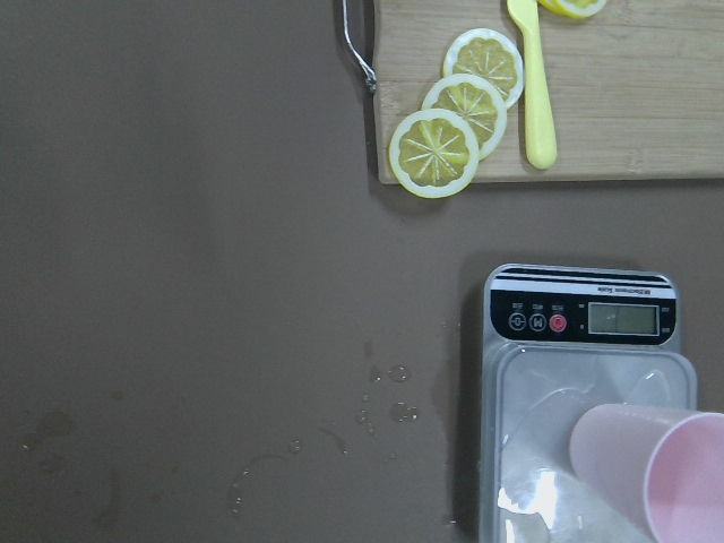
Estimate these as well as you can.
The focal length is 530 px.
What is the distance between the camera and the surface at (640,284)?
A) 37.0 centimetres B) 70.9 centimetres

A

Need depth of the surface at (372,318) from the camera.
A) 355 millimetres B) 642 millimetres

A

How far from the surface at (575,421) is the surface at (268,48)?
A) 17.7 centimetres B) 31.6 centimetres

B

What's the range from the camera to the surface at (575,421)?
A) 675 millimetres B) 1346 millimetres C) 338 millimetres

C

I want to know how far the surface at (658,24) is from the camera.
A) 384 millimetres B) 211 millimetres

A

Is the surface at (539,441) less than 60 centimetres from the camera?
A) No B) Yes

B

